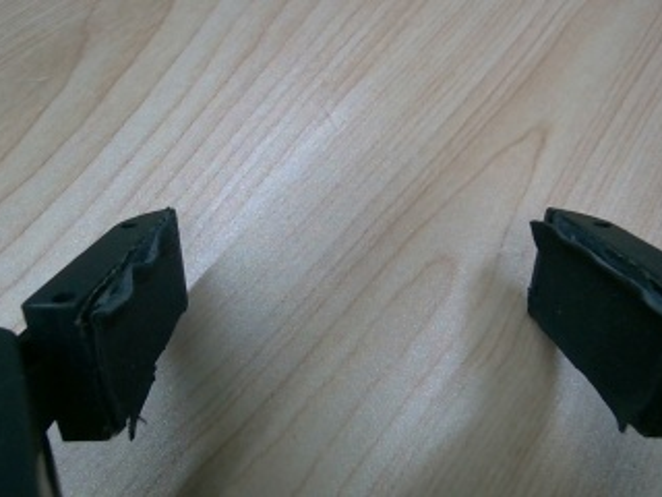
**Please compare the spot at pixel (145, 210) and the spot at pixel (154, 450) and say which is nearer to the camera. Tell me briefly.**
It's the spot at pixel (154, 450).

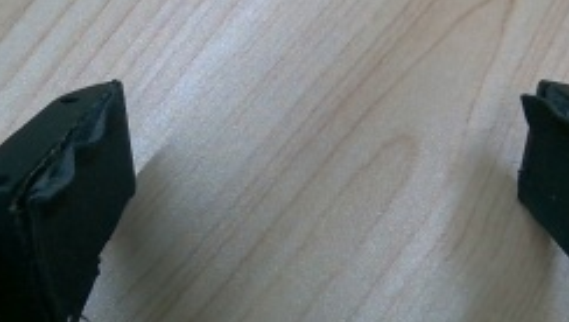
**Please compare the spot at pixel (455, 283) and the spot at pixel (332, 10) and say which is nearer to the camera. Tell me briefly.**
It's the spot at pixel (455, 283).

